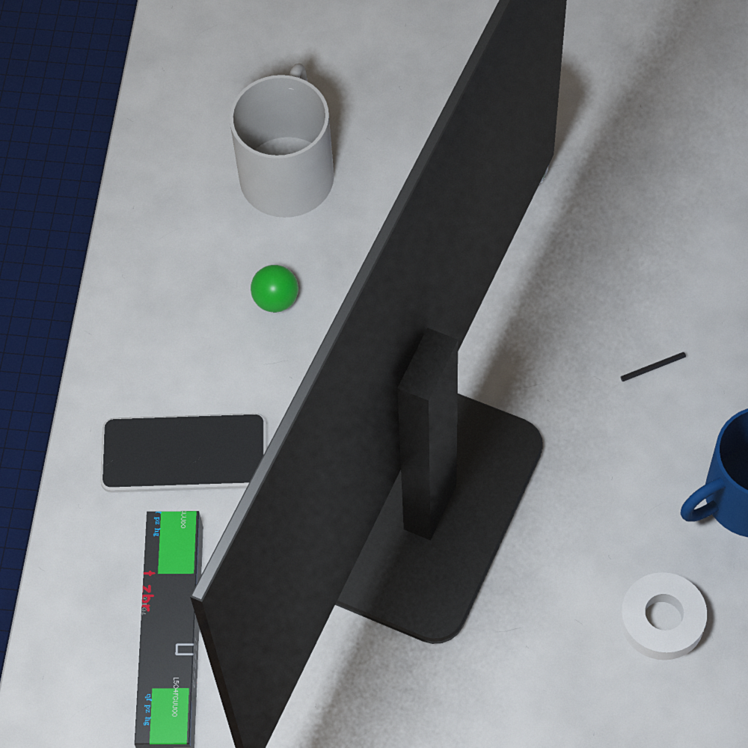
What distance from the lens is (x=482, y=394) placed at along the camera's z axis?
1875 mm

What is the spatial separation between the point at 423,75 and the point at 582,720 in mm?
648

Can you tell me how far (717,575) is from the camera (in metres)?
1.793

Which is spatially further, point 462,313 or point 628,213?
point 628,213

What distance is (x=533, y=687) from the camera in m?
1.754

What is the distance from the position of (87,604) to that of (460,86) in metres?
0.614

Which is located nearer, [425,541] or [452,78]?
[425,541]

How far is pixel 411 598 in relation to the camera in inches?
70.12

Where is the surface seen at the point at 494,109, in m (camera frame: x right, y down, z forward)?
(0.087, -0.191, 1.537)

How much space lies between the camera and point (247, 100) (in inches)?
75.55

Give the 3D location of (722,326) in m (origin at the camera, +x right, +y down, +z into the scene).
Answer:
(0.311, -0.042, 1.899)

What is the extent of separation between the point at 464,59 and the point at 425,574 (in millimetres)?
531

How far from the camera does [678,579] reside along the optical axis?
5.814 feet

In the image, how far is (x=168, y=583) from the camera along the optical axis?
1.765 meters

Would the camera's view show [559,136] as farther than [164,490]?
Yes

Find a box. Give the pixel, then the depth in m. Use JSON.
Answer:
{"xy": [169, 631], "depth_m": 1.746}

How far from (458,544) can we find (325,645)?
0.463ft

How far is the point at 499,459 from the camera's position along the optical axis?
1836mm
